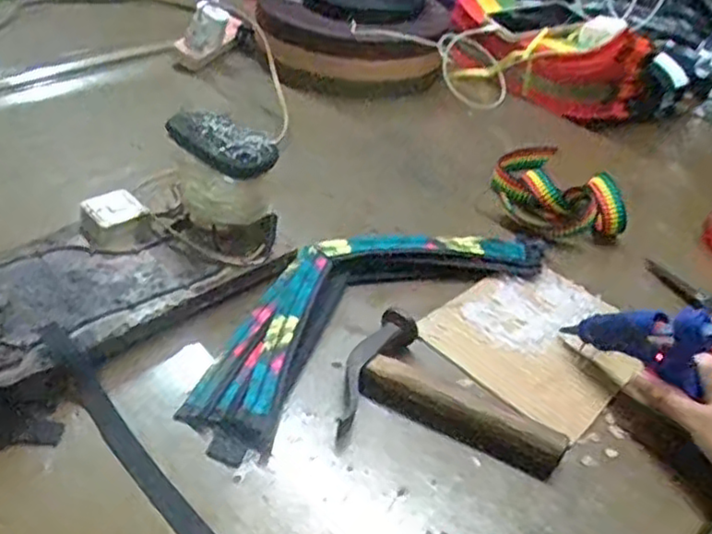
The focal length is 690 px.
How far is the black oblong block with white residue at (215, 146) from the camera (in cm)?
56.2
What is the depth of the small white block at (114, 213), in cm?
60.1
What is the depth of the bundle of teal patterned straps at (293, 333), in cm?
59.6
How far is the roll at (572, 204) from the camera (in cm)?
73.4
